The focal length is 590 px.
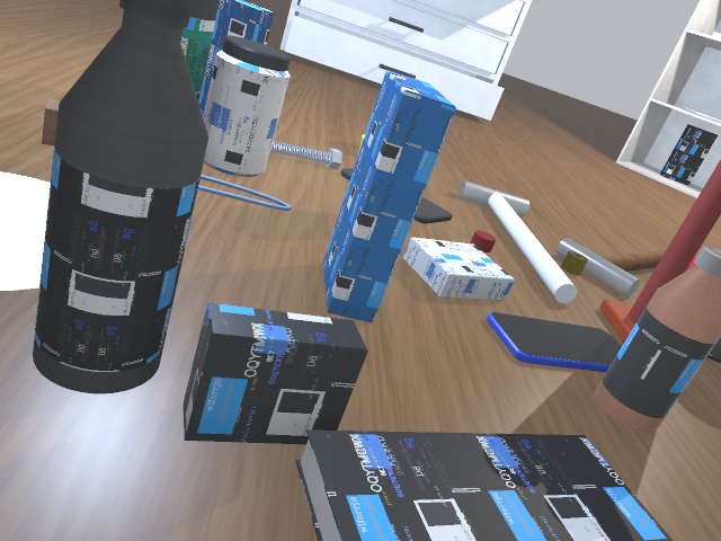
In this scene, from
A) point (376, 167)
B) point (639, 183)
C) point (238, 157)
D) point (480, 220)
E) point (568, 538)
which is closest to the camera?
point (568, 538)

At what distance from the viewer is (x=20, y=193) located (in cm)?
46.3

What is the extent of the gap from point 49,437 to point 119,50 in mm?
184

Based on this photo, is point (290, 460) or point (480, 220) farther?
point (480, 220)

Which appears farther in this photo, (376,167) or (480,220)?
(480,220)

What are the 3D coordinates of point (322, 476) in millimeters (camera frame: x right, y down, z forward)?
(-18, 100, 288)

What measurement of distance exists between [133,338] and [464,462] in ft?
0.633

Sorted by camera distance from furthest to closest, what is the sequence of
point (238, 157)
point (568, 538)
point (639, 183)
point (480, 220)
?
1. point (639, 183)
2. point (480, 220)
3. point (238, 157)
4. point (568, 538)

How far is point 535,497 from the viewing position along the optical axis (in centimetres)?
32.4

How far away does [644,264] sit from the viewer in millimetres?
864

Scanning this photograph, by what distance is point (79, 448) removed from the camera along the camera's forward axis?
0.937ft

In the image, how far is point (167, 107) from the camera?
0.268 m

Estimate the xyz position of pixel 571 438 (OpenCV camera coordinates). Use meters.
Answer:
(0.138, 0.110, 0.386)

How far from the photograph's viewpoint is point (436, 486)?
0.307 meters

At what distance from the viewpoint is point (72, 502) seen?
25.9 cm

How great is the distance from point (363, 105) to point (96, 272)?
3.838 feet

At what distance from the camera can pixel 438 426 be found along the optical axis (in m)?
0.391

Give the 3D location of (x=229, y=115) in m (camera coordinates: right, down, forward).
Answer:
(-0.144, -0.170, 0.652)

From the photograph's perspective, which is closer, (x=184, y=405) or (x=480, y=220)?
(x=184, y=405)

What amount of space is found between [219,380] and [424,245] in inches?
13.76

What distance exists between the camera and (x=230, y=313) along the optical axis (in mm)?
302

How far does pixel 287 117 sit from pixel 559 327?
64.0cm

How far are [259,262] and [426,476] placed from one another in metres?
0.265
